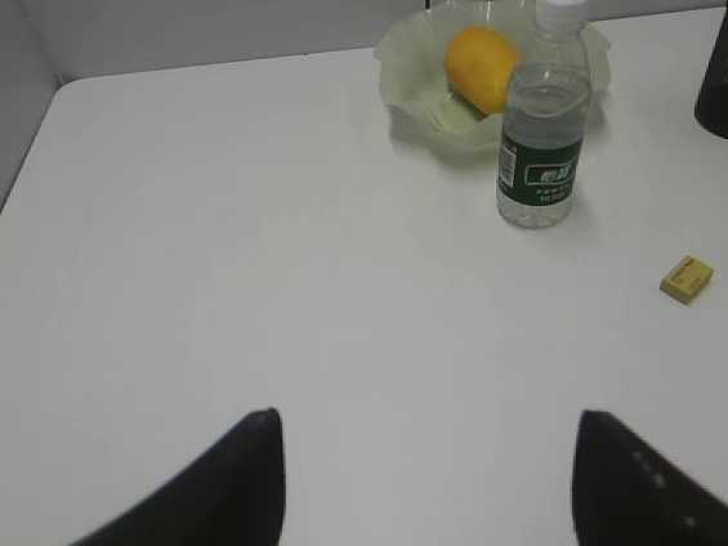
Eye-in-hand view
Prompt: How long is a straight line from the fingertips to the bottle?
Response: 34.8 centimeters away.

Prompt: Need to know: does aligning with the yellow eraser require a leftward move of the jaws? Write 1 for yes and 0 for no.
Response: 0

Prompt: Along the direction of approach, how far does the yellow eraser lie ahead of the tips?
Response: Approx. 31.9 centimeters.

